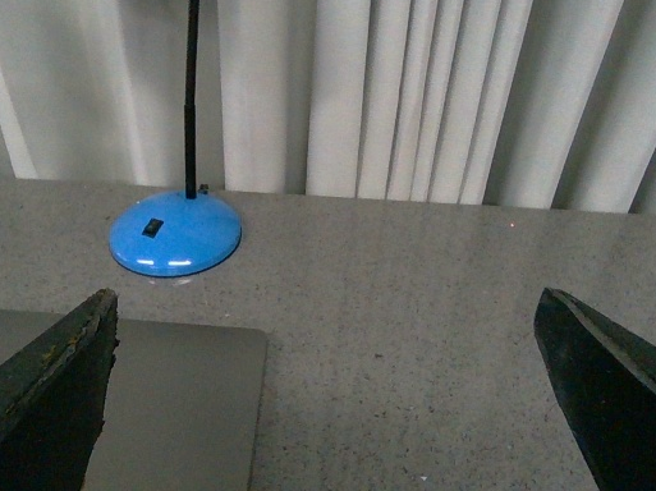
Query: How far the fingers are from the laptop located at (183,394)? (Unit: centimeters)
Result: 31 centimeters
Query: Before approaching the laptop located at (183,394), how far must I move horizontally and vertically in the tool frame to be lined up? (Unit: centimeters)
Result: 8 centimeters to the left, 25 centimeters down
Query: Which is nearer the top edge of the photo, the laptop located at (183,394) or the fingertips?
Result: the fingertips
